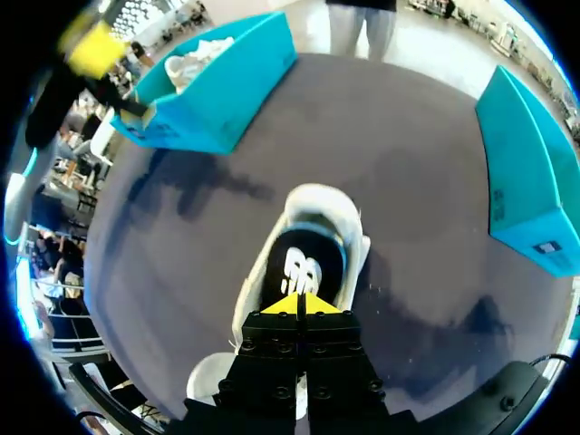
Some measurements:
(1) checking depth order, the black insole at pixel (299,263) or point (258,129) nearer the camera?
Solution: The black insole at pixel (299,263).
(2) What's the z-distance of point (450,317) from the camera? Give it in centimetres.
Solution: 16.6 centimetres.
(3) What is the distance between the camera and point (146,211)? Give it in centimetres.
Solution: 28.7 centimetres.
